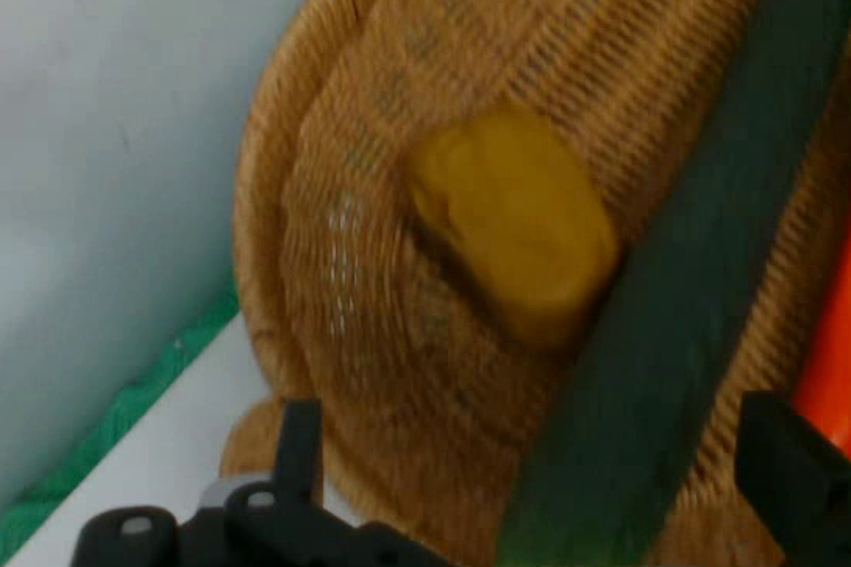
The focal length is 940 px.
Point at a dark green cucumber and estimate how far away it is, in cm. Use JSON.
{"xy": [608, 464], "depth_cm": 24.7}
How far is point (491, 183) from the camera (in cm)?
31.4
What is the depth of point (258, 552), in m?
0.128
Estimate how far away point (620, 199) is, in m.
0.356
